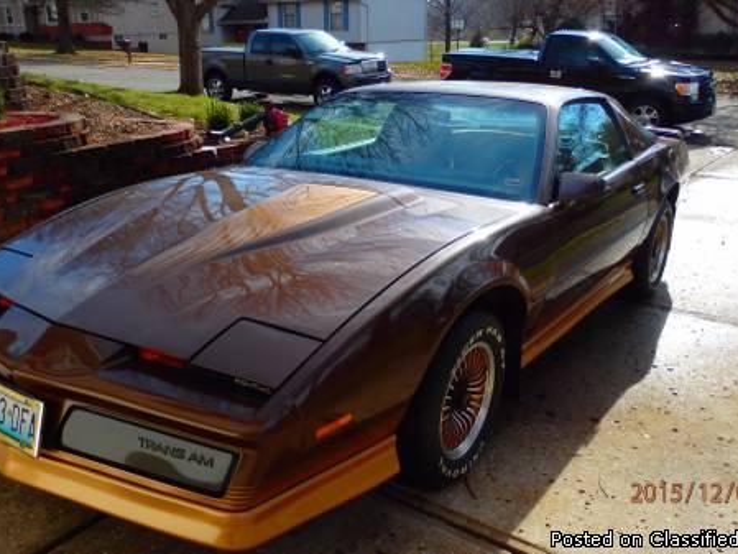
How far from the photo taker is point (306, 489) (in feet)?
6.57

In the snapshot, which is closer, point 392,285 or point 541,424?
point 392,285

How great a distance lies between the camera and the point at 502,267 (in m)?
2.76

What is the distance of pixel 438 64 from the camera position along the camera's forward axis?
25470mm

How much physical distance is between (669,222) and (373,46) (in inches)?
1473

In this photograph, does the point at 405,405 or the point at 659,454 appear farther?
the point at 659,454

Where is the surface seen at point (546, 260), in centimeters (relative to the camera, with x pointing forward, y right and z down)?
(314, 72, -7)

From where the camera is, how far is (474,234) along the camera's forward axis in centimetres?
275

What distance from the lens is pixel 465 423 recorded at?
2772mm

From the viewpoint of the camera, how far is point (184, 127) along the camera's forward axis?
20.9 ft

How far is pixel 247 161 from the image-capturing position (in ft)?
12.4

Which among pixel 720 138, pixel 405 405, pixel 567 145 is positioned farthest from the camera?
pixel 720 138

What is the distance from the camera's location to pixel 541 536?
8.33 feet

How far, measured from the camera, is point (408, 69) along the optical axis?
23.6 metres

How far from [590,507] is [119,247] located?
6.12ft

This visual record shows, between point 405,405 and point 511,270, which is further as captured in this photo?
point 511,270

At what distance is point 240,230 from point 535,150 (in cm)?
139

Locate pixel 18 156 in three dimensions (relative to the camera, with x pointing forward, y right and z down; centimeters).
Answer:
(513, -241, -83)

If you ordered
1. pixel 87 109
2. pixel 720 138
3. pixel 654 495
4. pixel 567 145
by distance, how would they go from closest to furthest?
pixel 654 495
pixel 567 145
pixel 87 109
pixel 720 138

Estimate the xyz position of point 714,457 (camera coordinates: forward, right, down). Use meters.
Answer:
(3.03, 1.34, 0.70)

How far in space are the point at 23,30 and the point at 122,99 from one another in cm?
4945

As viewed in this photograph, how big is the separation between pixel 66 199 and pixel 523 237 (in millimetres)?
3766

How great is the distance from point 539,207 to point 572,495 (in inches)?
44.4
